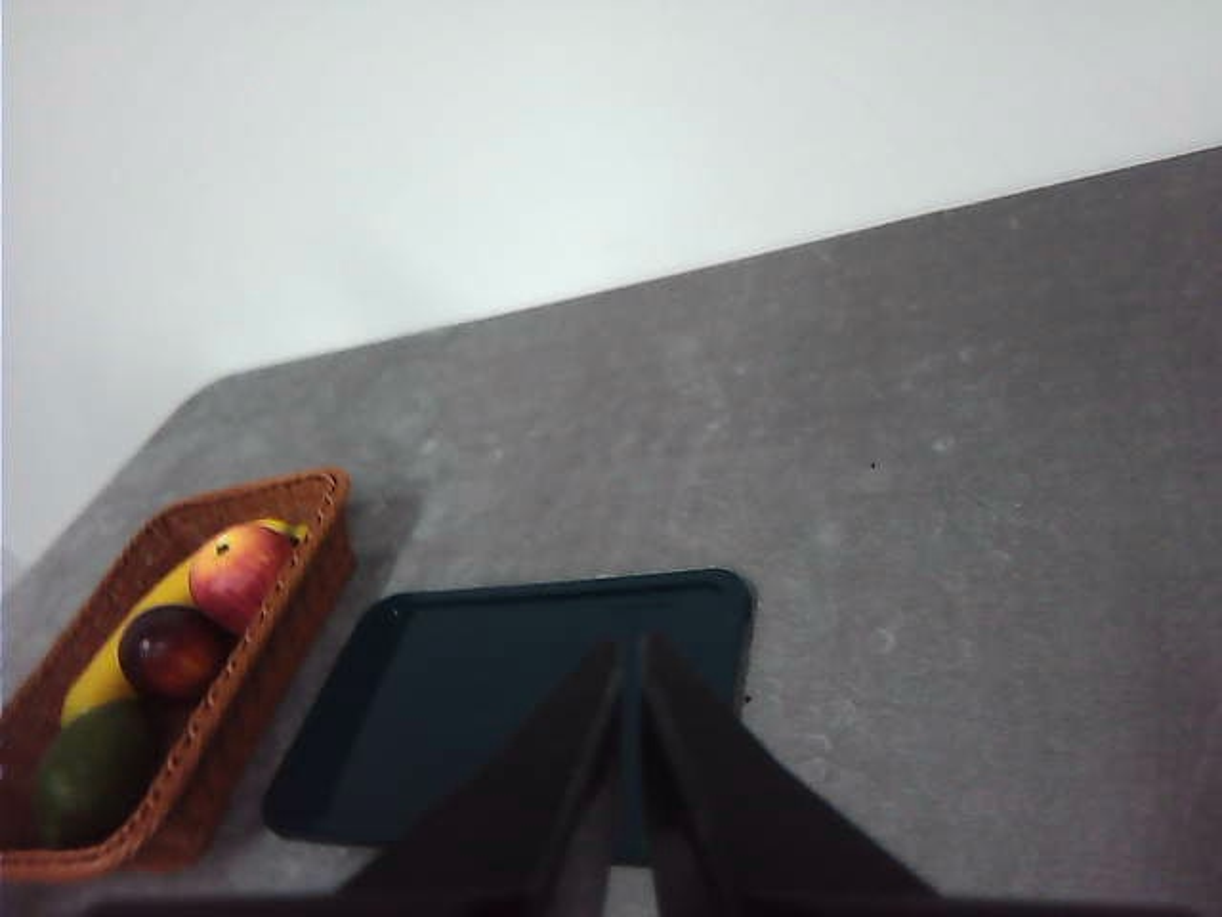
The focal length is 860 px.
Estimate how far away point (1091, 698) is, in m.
0.37
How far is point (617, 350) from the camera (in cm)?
72.8
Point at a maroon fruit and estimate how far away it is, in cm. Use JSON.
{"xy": [178, 652], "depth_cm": 54.0}
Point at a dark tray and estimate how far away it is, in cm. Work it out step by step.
Position in the image: (506, 698)
Edges: (285, 760), (743, 583)
Apparent span = sqrt((743 - 285)^2 + (760 - 583)^2) = 491 px
True span ≈ 28.6 cm
Depth = focal length * true span / apparent span = 860 * 28.6 / 491 = 50.1 cm
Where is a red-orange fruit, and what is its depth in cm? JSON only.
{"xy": [241, 575], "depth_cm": 55.2}
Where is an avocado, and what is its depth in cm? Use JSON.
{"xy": [88, 770], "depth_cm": 48.3}
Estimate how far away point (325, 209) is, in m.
0.85
